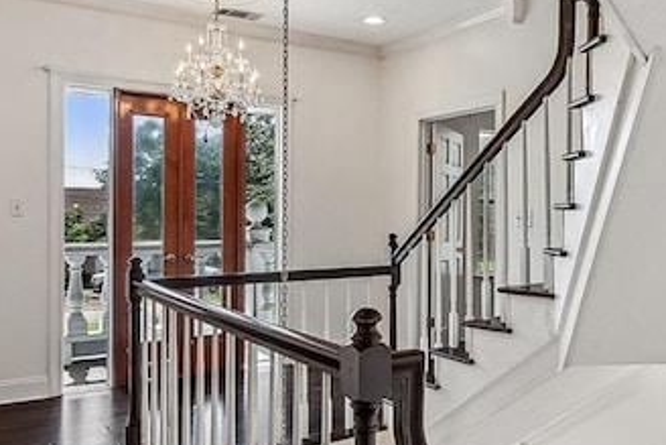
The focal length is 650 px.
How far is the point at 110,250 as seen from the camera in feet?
15.4

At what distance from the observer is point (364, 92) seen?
5544 mm

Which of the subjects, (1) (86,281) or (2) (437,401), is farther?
(1) (86,281)

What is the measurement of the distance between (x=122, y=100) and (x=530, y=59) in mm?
2828

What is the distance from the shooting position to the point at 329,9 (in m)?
4.54

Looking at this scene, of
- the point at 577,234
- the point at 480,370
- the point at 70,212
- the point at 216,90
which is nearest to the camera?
the point at 577,234

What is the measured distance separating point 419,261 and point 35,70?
2.78m

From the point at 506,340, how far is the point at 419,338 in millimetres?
743

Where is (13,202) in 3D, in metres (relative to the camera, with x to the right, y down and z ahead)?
(-2.01, -0.13, 4.31)

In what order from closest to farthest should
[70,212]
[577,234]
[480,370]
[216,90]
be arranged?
[577,234] < [480,370] < [216,90] < [70,212]

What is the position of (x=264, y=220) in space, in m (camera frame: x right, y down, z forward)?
(-0.53, -0.02, 5.25)

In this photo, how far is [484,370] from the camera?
3144 mm

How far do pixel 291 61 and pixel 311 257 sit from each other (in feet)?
5.11

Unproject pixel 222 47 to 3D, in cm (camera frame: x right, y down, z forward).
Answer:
(-66, -107, 405)

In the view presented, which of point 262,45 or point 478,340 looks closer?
point 478,340

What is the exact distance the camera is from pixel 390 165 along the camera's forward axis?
18.2 feet

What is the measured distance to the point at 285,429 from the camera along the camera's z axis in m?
3.57

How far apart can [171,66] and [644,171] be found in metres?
3.56

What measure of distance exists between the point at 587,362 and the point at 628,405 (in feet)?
4.12

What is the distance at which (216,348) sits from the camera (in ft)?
7.73

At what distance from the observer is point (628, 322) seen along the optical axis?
255 cm

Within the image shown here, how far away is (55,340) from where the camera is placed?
4436mm

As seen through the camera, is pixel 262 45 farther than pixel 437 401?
Yes
